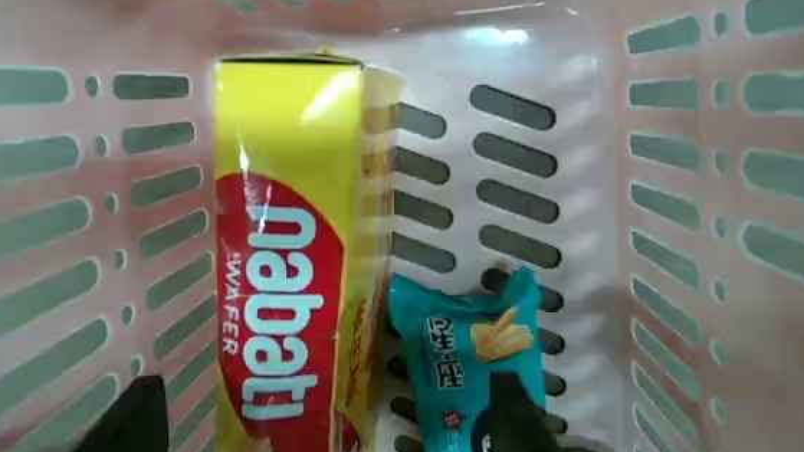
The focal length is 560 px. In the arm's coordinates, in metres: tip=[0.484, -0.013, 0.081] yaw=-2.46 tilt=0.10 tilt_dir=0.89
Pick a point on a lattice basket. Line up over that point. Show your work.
Lattice basket: pixel (593, 6)
Spot straight below the gripper: (332, 377)
Gap right in the image ~ 0.082 m
Gap up in the image ~ 0.110 m
Image right, in the arm's axes = (cos(yaw), sin(yaw)) = (cos(-2.46), sin(-2.46)) = (-0.777, -0.630)
Image up, in the arm's axes = (-sin(yaw), cos(yaw)) = (0.630, -0.777)
Move = gap right * image right + gap up * image up = 0.082 * (-0.777, -0.630) + 0.110 * (0.630, -0.777) = (0.006, -0.137) m
Target = tip + move = (0.484, -0.013) + (0.006, -0.137) = (0.490, -0.150) m
Distance to move = sqrt(0.006**2 + (-0.137)**2) = 0.137 m
Lined up already (within 0.02 m)? 0.137 >= 0.02, so no
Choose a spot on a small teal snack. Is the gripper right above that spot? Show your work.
Small teal snack: pixel (468, 337)
Spot straight below the gripper: (332, 377)
Gap right in the image ~ 0.040 m
Gap up in the image ~ -0.003 m
Image right, in the arm's axes = (cos(yaw), sin(yaw)) = (cos(-2.46), sin(-2.46)) = (-0.777, -0.630)
Image up, in the arm's axes = (-sin(yaw), cos(yaw)) = (0.630, -0.777)
Move = gap right * image right + gap up * image up = 0.040 * (-0.777, -0.630) + (-0.003) * (0.630, -0.777) = (-0.033, -0.023) m
Target = tip + move = (0.484, -0.013) + (-0.033, -0.023) = (0.451, -0.036) m
Distance to move = sqrt((-0.033)**2 + (-0.023)**2) = 0.040 m
Lined up (within 0.02 m)? 0.040 >= 0.02, so no
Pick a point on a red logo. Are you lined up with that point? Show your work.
Red logo: pixel (279, 251)
Spot straight below the gripper: (332, 377)
Gap right in the image ~ -0.009 m
Gap up in the image ~ 0.041 m
Image right, in the arm's axes = (cos(yaw), sin(yaw)) = (cos(-2.46), sin(-2.46)) = (-0.777, -0.630)
Image up, in the arm's axes = (-sin(yaw), cos(yaw)) = (0.630, -0.777)
Move = gap right * image right + gap up * image up = -0.009 * (-0.777, -0.630) + 0.041 * (0.630, -0.777) = (0.033, -0.026) m
Target = tip + move = (0.484, -0.013) + (0.033, -0.026) = (0.517, -0.039) m
Distance to move = sqrt(0.033**2 + (-0.026)**2) = 0.042 m
Lined up (within 0.02 m)? 0.042 >= 0.02, so no
